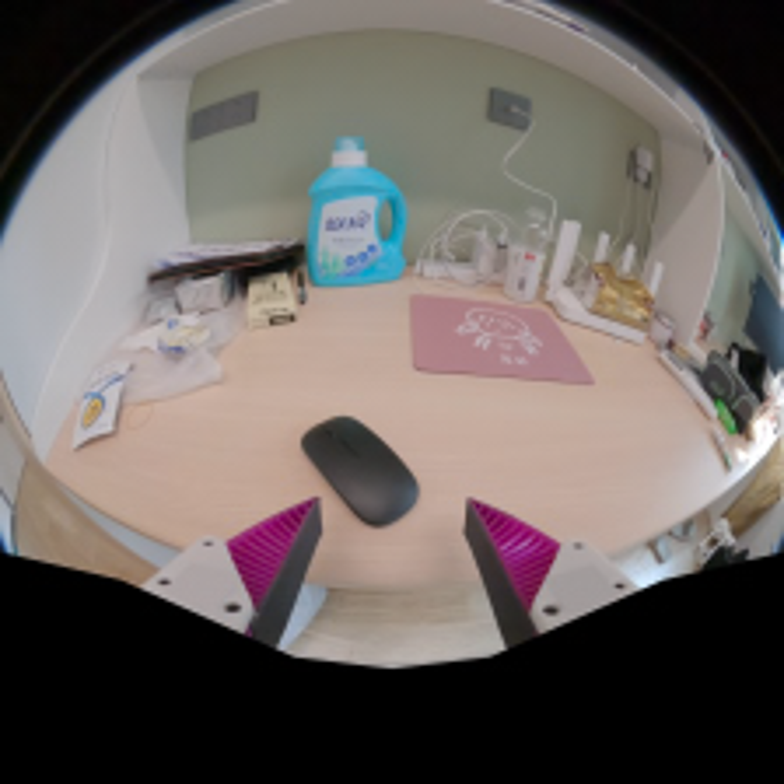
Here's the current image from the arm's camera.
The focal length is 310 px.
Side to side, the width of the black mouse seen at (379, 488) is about 5 centimeters.
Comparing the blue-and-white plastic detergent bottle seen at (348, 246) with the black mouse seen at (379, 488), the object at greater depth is the blue-and-white plastic detergent bottle.
